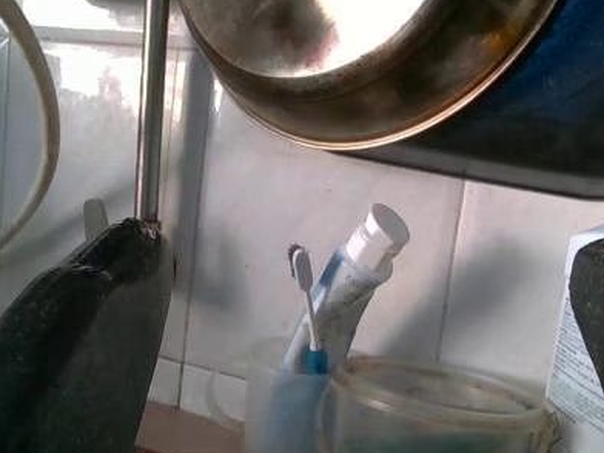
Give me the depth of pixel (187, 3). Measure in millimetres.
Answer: I'd say 398 mm.
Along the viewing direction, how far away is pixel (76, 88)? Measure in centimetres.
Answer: Roughly 50.0 cm.
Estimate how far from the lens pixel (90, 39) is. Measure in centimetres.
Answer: Estimated at 49.4 cm.
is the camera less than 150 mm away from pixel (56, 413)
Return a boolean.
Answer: True
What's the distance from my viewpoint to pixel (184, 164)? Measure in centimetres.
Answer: Roughly 46.9 cm.
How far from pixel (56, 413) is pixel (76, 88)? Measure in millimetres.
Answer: Straight line: 483 mm.
